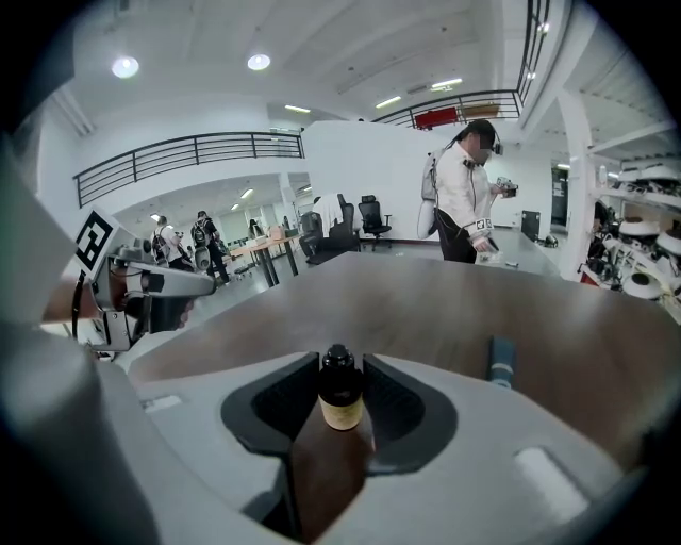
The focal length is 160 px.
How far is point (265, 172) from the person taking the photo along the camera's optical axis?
3495mm

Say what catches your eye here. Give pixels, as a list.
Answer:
- tan label (342, 416)
- bottle (341, 389)

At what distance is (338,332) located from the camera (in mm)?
246

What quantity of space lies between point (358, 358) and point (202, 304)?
10.743 feet

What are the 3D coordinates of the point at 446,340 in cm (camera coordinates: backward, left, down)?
(-18.9, -14.4, 9.1)

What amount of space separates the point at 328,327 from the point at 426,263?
0.338 metres

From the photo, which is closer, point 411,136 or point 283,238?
point 283,238

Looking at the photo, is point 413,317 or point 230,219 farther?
point 230,219

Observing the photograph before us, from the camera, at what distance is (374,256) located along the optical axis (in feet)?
1.853

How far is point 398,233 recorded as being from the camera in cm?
336.1

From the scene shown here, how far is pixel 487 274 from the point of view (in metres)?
0.310

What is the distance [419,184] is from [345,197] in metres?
1.820

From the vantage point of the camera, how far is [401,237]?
3353 millimetres

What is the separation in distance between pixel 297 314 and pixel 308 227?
399.9 cm

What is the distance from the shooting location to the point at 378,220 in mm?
3421

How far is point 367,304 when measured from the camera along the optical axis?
30.3cm

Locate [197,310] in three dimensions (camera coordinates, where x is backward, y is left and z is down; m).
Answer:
(-2.111, 2.421, 0.612)

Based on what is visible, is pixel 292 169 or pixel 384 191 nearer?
pixel 384 191
